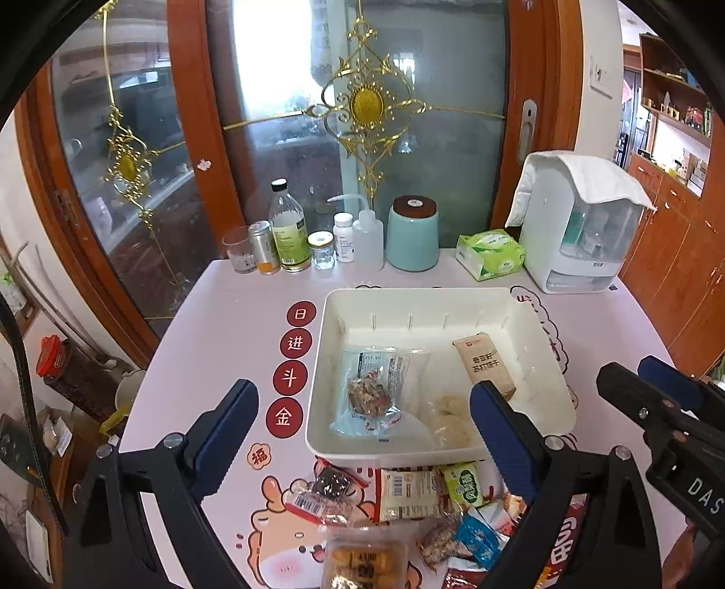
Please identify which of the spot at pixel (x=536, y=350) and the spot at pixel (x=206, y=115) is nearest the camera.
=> spot at pixel (x=536, y=350)
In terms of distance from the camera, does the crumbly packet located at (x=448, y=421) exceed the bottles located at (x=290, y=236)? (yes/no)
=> No
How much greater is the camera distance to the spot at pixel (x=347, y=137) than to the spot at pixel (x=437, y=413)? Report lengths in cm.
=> 16.4
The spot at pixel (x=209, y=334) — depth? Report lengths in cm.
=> 48.5
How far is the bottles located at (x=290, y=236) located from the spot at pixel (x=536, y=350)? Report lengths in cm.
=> 48.7
